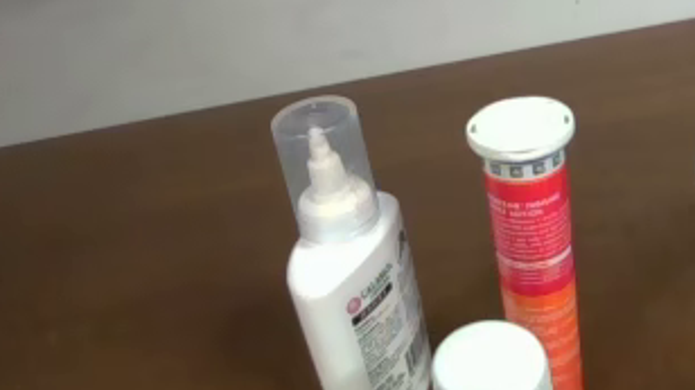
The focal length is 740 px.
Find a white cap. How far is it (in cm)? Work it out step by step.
Position in the image: (490, 361)
Opposite edges: (434, 388), (551, 388)
Size in the image = 551 - 434 = 117 px
Real size ~ 2.9 cm
Distance = focal length * real size / size in the image = 740 * 2.9 / 117 = 18.3 cm
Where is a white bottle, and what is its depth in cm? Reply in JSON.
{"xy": [350, 267], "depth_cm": 25.3}
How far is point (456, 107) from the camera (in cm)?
55.1
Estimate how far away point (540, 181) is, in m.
0.227
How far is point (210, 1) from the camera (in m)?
0.589
